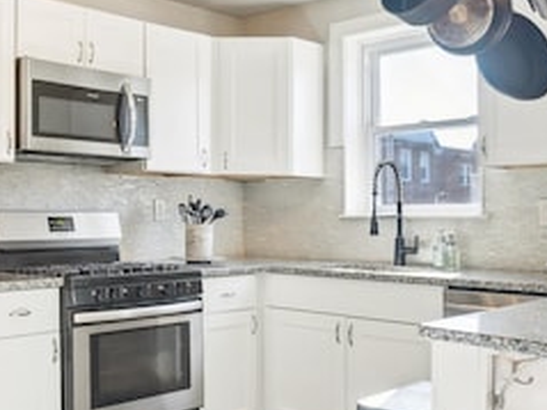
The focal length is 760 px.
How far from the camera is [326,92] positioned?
14.7 ft

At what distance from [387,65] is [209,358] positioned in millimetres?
1911

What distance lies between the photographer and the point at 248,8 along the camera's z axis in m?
4.63

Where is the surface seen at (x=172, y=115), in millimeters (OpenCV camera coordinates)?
(-521, -454, 3883)

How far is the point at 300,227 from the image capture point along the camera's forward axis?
4.53 metres

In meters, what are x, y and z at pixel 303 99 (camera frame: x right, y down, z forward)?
(0.14, -0.57, 4.30)

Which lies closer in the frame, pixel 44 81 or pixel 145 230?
pixel 44 81

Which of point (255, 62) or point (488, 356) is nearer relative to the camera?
point (488, 356)

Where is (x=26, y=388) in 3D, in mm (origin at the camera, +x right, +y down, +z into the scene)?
(-954, 716, 2807)

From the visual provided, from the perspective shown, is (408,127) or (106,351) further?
(408,127)

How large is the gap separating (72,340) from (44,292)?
0.23 metres

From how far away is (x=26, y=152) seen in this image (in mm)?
3180

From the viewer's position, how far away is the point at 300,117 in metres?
4.28

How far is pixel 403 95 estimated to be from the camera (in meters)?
4.33

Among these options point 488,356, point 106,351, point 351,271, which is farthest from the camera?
point 351,271

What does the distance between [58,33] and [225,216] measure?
164 centimetres

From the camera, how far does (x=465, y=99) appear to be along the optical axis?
4.11 metres

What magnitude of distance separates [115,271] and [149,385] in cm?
53

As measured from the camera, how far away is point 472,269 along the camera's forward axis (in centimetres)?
392

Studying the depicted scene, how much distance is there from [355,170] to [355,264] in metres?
0.56

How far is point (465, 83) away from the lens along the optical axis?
4.11 meters

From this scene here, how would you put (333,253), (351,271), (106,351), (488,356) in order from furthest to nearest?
(333,253) → (351,271) → (106,351) → (488,356)

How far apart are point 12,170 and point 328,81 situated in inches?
74.8
